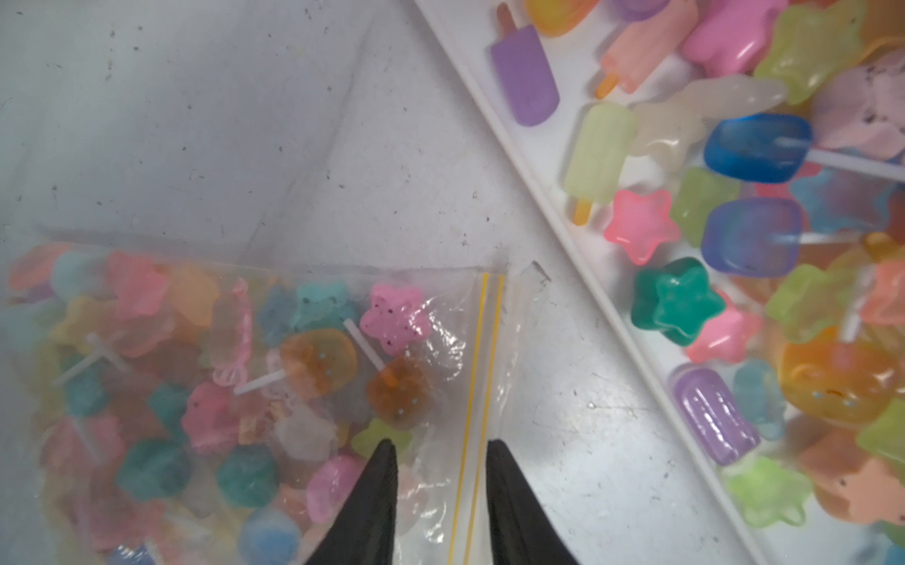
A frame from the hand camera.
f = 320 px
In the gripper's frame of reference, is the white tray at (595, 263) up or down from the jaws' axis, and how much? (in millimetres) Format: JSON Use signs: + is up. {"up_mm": 46}
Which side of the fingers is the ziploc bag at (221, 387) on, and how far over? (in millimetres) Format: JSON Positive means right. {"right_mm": -79}
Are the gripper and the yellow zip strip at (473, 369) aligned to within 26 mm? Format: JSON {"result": true}
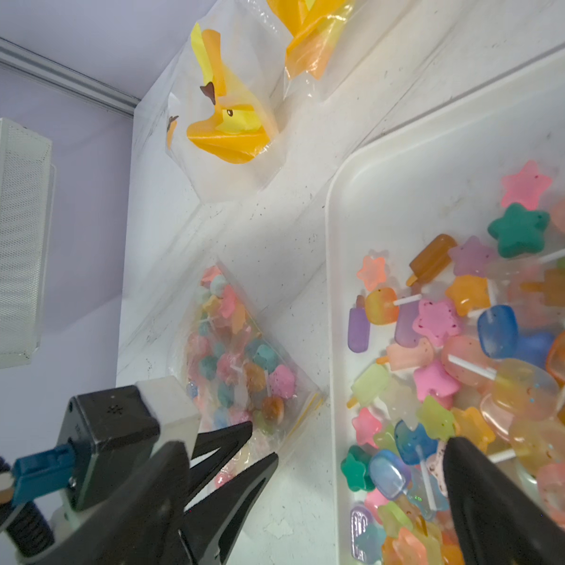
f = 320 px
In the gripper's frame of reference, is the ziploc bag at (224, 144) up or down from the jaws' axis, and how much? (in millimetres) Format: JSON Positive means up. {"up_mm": 59}
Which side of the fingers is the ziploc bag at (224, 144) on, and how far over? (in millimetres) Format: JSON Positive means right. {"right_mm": -81}
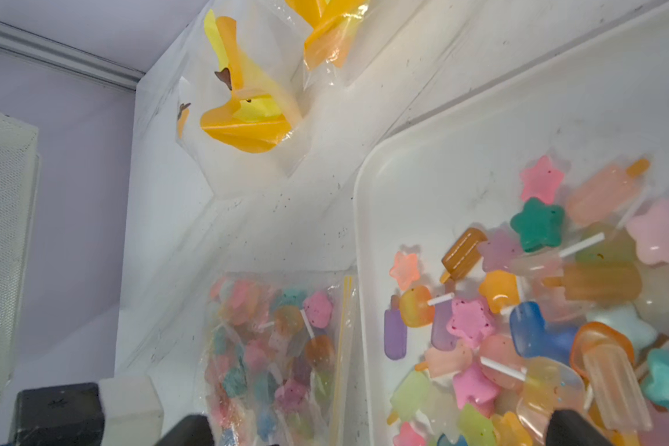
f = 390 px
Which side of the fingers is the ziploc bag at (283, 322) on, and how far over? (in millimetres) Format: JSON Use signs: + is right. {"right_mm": -73}
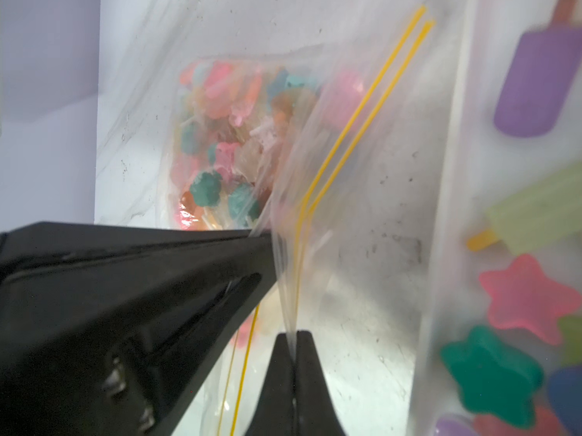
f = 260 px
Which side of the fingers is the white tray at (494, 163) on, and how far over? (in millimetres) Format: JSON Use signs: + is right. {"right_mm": 62}
